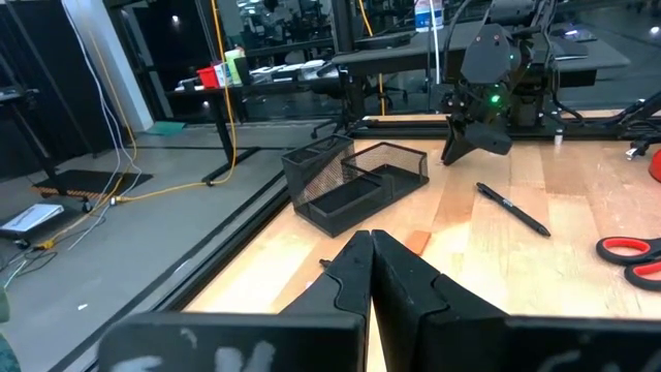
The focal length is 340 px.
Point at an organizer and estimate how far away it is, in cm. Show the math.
Location: (345, 184)
Edges: (292, 202), (418, 151)
Span in the image = √((418 - 292)² + (202 - 151)²) = 136 px
Physical span ≈ 22.5 cm
Distance from the camera = focal length × physical span / span in the image = 340 × 22.5 / 136 = 56.2 cm
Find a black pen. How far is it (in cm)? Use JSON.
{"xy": [482, 187], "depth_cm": 50.2}
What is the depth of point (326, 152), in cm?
49.9
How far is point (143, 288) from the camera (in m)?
1.738
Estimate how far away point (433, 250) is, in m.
0.408
